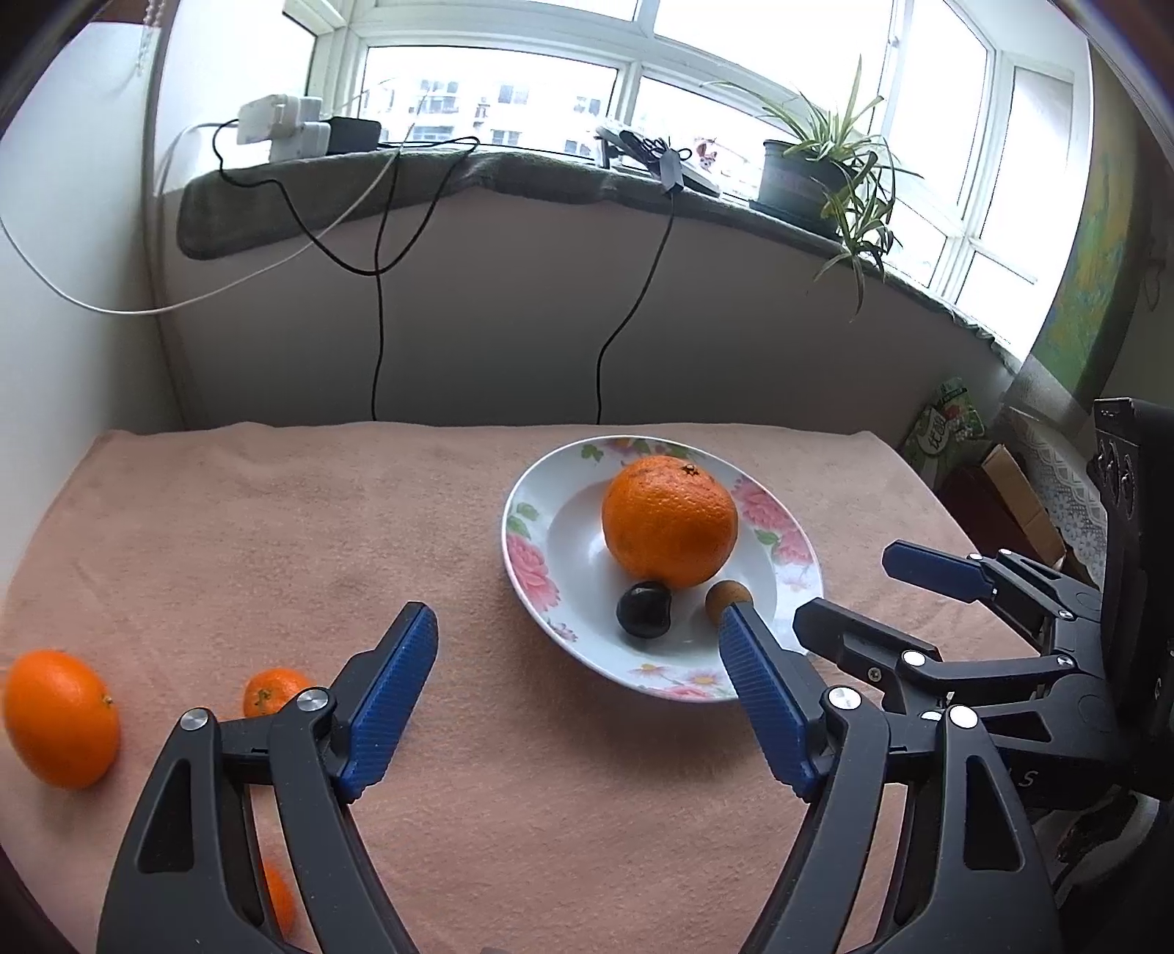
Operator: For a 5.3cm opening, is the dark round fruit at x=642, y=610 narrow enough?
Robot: yep
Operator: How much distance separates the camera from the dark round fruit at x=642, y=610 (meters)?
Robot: around 0.206m
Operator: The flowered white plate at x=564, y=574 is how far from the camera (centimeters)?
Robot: around 22.6cm
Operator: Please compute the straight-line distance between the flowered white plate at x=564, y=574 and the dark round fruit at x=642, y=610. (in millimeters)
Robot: around 44mm
